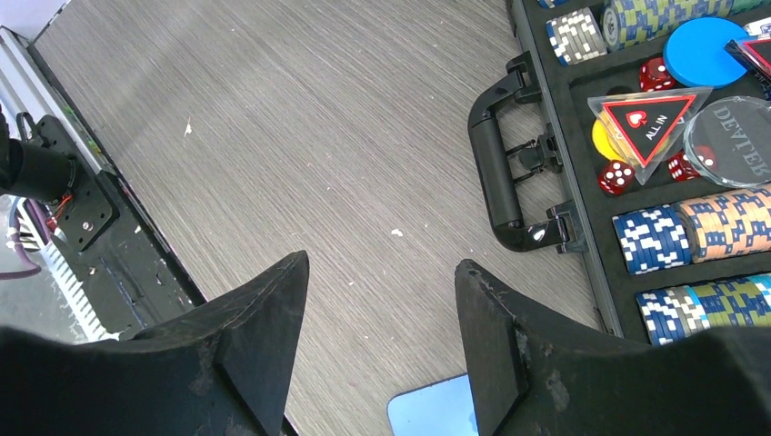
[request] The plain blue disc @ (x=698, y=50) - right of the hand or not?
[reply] Yes.
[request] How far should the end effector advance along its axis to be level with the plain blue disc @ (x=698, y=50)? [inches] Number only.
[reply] 6.6
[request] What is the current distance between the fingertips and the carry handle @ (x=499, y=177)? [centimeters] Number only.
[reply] 19.7
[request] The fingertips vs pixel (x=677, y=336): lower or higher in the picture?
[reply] Higher.
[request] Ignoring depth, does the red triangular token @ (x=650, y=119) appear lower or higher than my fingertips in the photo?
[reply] Higher.
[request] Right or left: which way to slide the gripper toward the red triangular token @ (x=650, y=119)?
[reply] right
